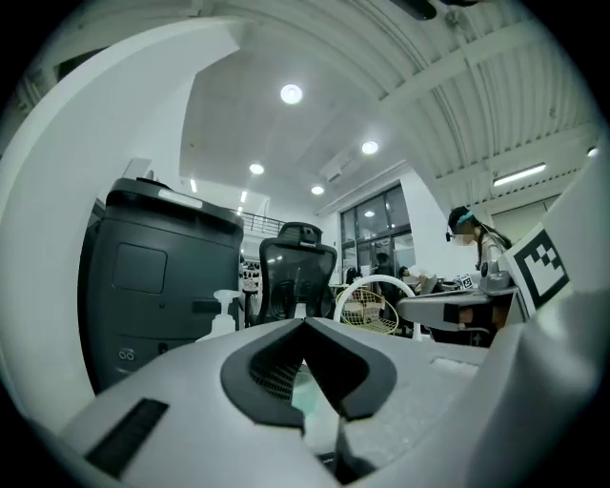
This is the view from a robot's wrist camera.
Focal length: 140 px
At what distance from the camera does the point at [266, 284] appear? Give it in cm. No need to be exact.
80
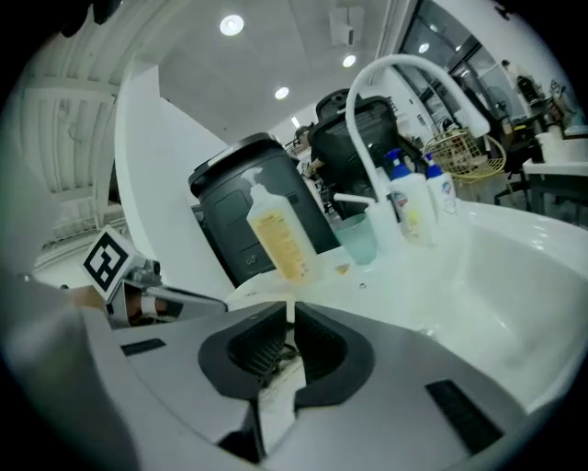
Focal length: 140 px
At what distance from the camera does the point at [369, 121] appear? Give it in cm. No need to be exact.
57
